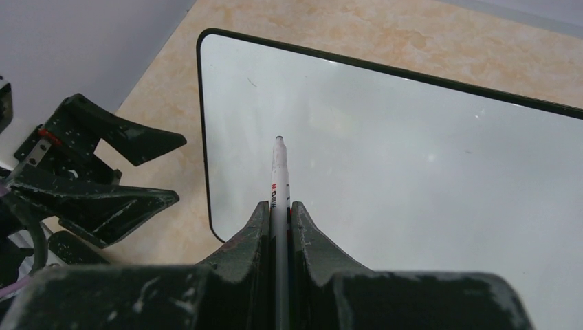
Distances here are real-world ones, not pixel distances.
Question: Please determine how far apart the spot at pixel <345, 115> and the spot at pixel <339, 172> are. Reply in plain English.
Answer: My estimate is 5.6 centimetres.

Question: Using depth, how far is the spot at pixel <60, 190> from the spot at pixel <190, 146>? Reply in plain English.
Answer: approx 30.0 centimetres

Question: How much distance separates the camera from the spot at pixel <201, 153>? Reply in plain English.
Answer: It's 52.4 centimetres away.

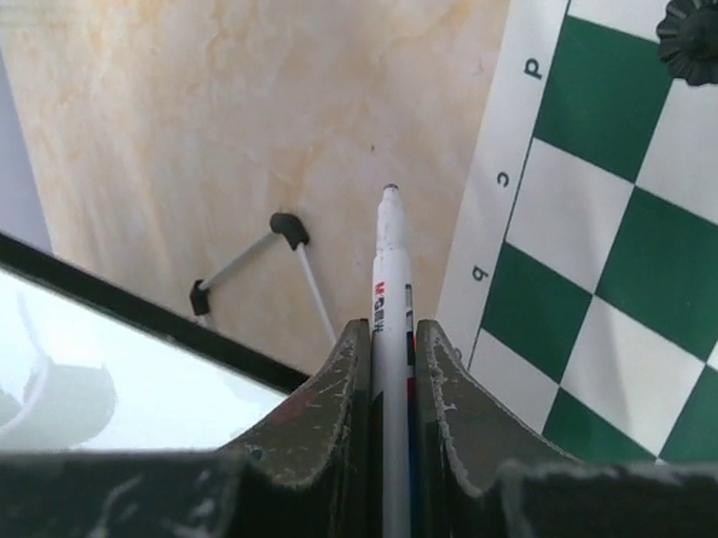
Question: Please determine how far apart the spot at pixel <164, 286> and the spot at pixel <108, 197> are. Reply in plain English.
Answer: My estimate is 11.3 centimetres.

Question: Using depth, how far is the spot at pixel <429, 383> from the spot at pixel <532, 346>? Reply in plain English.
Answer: approx 12.2 centimetres

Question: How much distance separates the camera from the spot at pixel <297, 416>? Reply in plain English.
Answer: It's 8.6 centimetres away.

